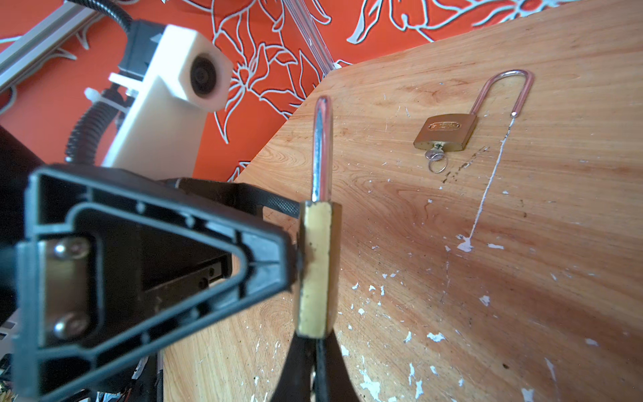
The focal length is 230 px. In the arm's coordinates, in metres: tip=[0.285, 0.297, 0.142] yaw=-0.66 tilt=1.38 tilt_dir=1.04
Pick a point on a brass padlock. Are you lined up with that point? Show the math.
Brass padlock: at (447, 130)
Spot straight below the gripper: (311, 322)
Error right in the image: about 0.126 m
Error up in the image: about 0.210 m
Image right, in the arm's axes = (cos(yaw), sin(yaw)) = (cos(-0.66), sin(-0.66)) = (0.790, -0.613)
Image up, in the arm's axes = (-sin(yaw), cos(yaw)) = (0.613, 0.790)
Move = error right * image right + error up * image up = 0.126 * (0.790, -0.613) + 0.210 * (0.613, 0.790) = (0.228, 0.089) m
New position = tip + move = (0.285, 0.297) + (0.228, 0.089) = (0.513, 0.386) m
Distance to move = sqrt(0.228^2 + 0.089^2) = 0.245 m
Lined up (within 0.02 m)? 0.245 >= 0.02, so no
